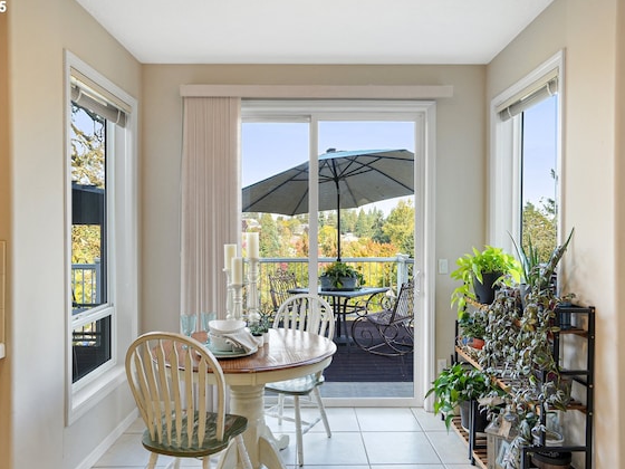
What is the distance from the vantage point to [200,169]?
3.57 meters

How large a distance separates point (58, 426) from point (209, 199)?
1766 millimetres

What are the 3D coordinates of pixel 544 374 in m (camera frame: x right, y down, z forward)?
(1.07, 0.65, 2.20)

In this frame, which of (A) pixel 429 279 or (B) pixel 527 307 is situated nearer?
(B) pixel 527 307

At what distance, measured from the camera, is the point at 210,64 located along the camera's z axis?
3.62 metres

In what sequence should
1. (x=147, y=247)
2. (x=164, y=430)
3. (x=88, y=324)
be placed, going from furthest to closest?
(x=147, y=247) > (x=88, y=324) > (x=164, y=430)

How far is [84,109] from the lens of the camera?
2921 millimetres

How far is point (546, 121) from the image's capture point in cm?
293

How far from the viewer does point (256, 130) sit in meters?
3.73

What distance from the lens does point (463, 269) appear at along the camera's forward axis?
3.07 m

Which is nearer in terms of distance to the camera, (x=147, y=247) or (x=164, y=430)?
(x=164, y=430)

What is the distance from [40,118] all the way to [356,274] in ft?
7.82

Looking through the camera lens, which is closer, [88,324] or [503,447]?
[503,447]

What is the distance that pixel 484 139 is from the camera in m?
3.65

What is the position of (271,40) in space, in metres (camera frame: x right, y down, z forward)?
(-0.27, -1.29, 3.18)

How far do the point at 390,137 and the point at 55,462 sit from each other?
3.02 meters

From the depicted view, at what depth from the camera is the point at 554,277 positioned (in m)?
2.54

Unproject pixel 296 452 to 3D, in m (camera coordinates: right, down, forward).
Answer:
(-0.10, 1.35, 2.93)

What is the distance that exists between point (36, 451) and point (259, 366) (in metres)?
1.11

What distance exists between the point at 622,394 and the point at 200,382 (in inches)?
70.6

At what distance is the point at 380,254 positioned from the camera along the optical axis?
3.77 metres

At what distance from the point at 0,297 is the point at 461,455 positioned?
2.67m

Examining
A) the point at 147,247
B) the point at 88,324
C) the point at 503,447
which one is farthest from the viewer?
the point at 147,247
